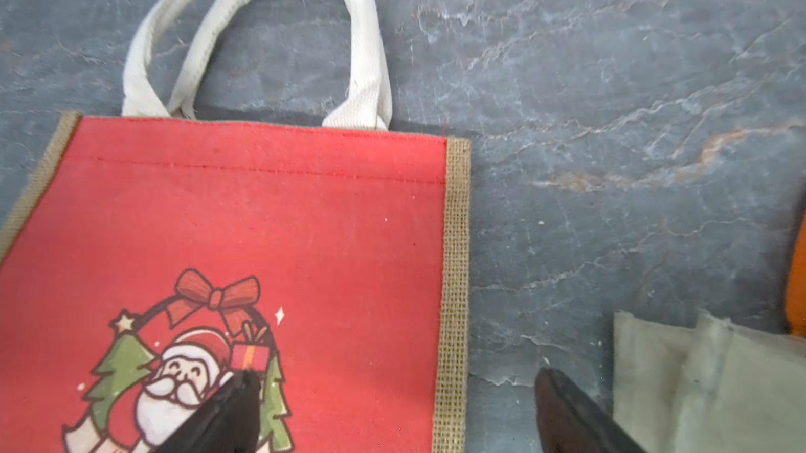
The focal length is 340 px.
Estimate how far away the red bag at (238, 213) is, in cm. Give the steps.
Physical size ≈ 25.7 cm
Opposite edges: (12, 213), (468, 213)
Size in the image = 468 − 12 = 456 px
Distance from the camera = focal length × physical size ÷ size in the image = 340 × 25.7 ÷ 456 = 19.2 cm
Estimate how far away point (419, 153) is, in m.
0.194
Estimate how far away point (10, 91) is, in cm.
25.6
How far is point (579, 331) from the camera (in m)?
0.177
